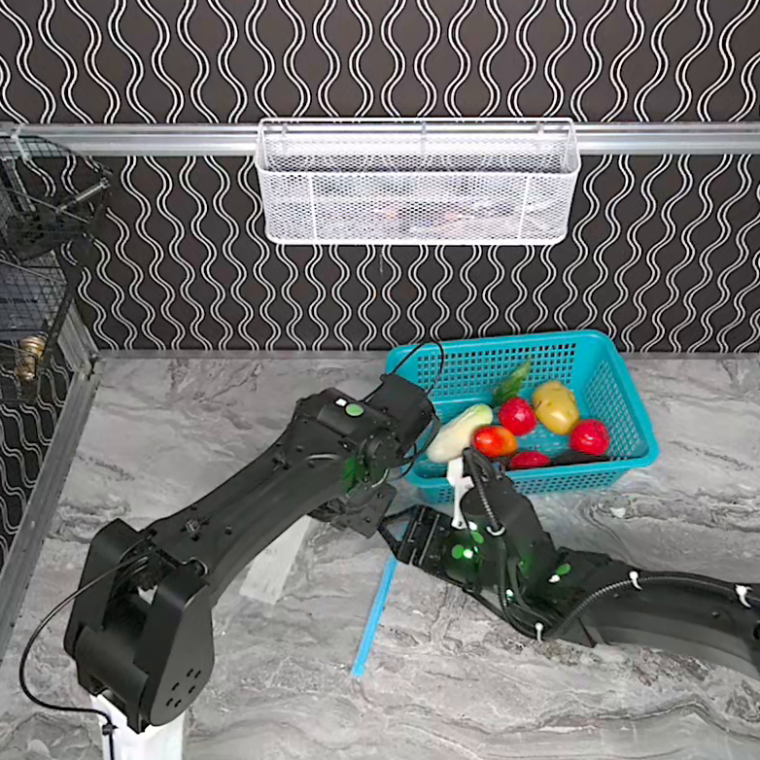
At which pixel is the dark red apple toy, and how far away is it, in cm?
(518, 417), 107.9 cm
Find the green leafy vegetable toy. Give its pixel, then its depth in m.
(509, 389), 1.116 m
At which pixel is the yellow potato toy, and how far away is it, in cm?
(554, 406), 110.3 cm
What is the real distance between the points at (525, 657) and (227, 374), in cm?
65.3
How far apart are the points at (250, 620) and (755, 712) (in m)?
0.63
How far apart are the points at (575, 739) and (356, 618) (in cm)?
30.0
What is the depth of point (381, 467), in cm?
66.0
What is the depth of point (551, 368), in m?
1.15
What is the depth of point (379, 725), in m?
0.85
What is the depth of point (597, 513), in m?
1.04
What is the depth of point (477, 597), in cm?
74.8
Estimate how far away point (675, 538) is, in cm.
101.1
